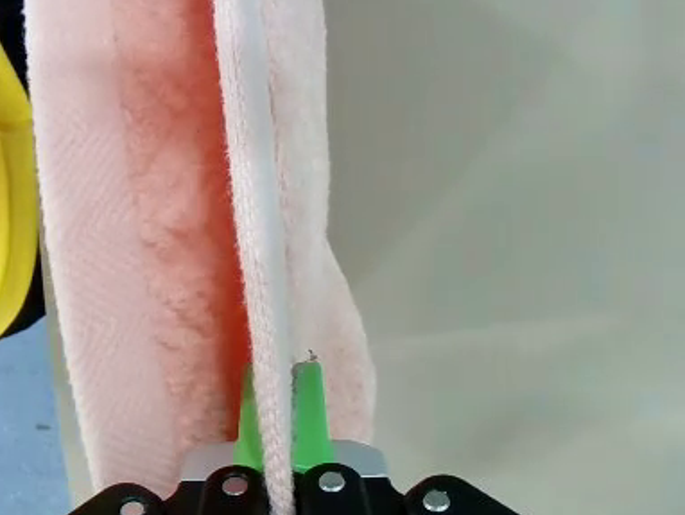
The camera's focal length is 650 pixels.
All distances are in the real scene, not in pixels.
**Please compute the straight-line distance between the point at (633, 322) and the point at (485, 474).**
about 16.8 cm

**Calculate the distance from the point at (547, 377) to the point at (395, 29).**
about 28.9 cm

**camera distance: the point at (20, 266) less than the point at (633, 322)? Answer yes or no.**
no

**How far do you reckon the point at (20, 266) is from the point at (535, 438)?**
about 50.9 cm

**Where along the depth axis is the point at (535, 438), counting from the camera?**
about 49.1 cm

